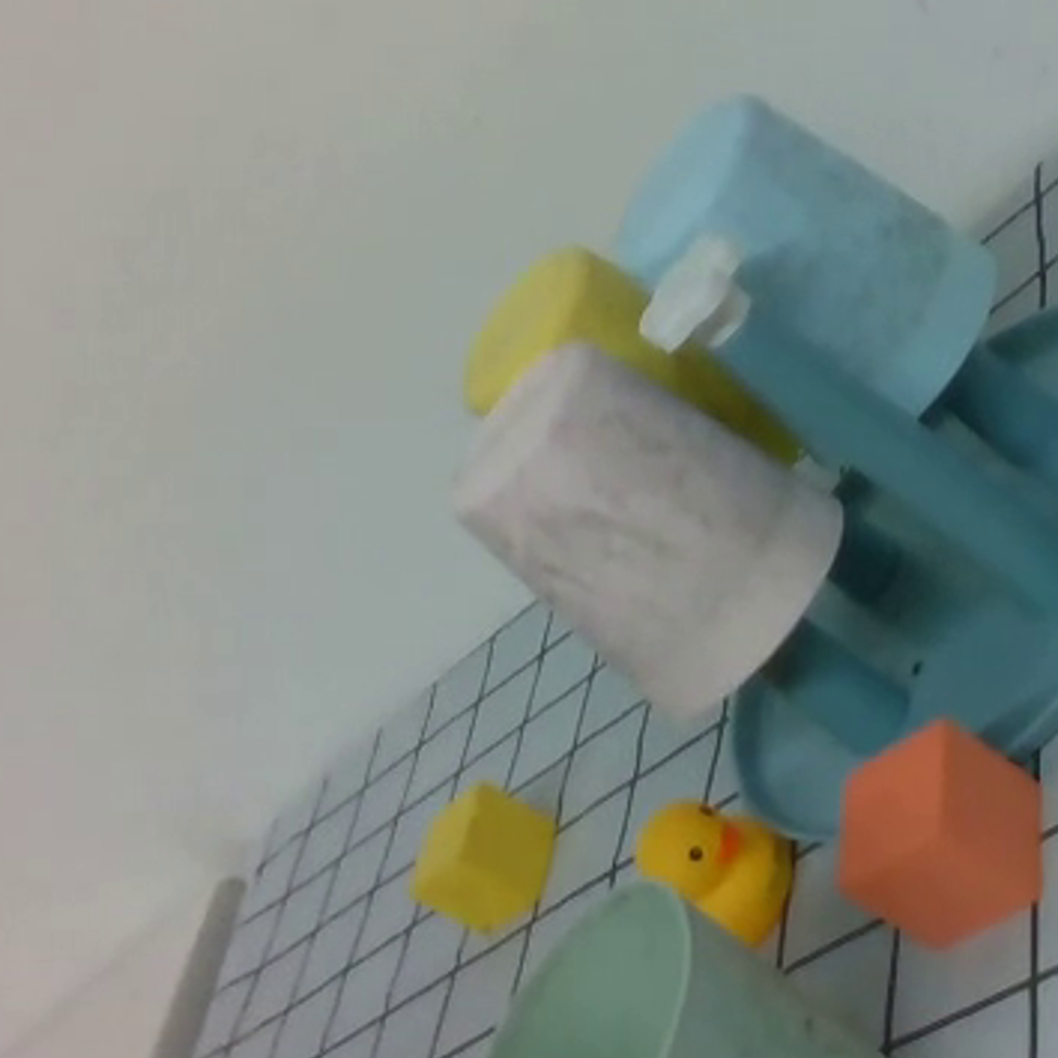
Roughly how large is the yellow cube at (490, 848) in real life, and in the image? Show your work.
Physical size ≈ 4.6 cm
Edges: (455, 918), (516, 798)
Size in the image = √((516 − 455)² + (918 − 798)²) = 135 px
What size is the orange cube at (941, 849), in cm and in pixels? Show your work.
Physical size ≈ 5.5 cm
Edges: (941, 721), (941, 945)
Size in the image = 945 − 721 = 224 px
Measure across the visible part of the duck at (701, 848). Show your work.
Physical size ≈ 4.3 cm
Edges: (655, 817), (784, 904)
Size in the image = √((784 − 655)² + (904 − 817)²) = 156 px
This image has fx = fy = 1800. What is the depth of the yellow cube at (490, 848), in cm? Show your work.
Depth = focal length × physical size ÷ size in the image = 1800 × 4.6 ÷ 135 = 61.3 cm
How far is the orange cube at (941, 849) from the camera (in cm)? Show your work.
Depth = focal length × physical size ÷ size in the image = 1800 × 5.5 ÷ 224 = 44.2 cm
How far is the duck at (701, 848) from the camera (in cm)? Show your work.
Depth = focal length × physical size ÷ size in the image = 1800 × 4.3 ÷ 156 = 49.6 cm
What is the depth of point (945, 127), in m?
0.628
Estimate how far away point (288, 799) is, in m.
0.929
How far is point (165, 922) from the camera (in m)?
0.961
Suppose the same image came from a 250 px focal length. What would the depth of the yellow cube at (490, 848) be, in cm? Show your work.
Depth = focal length × physical size ÷ size in the image = 250 × 4.6 ÷ 135 = 8.5 cm
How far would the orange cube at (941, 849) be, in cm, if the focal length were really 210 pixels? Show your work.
Depth = focal length × physical size ÷ size in the image = 210 × 5.5 ÷ 224 = 5.2 cm
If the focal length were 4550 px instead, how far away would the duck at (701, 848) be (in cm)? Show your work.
Depth = focal length × physical size ÷ size in the image = 4550 × 4.3 ÷ 156 = 125.4 cm
